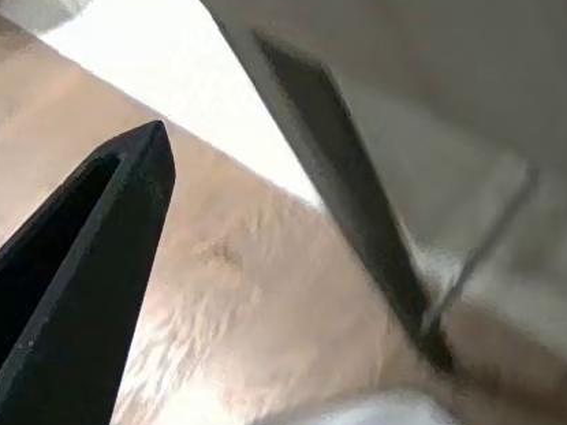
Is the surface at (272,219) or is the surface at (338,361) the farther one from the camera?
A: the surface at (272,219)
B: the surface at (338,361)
A: the surface at (272,219)
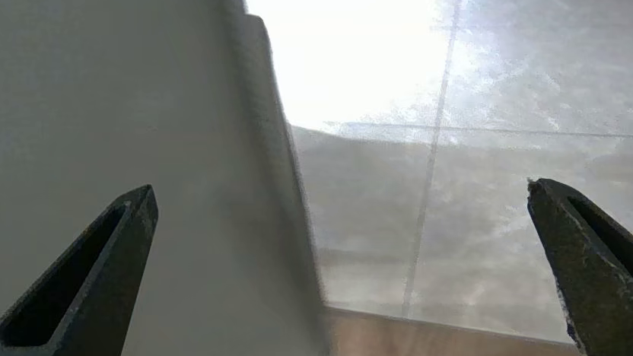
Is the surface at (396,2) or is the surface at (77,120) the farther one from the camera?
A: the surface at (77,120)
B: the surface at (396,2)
B: the surface at (396,2)
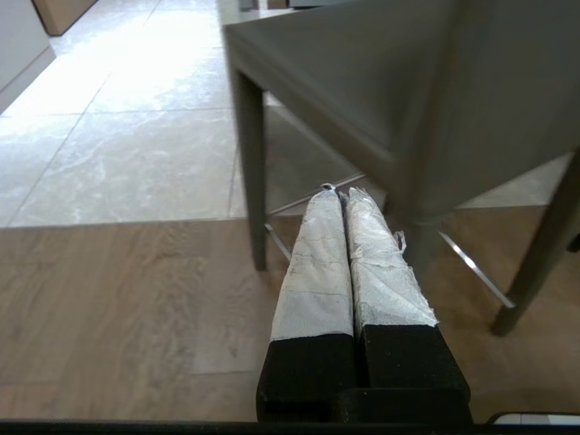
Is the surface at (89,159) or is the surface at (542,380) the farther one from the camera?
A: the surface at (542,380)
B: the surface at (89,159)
B: the surface at (89,159)
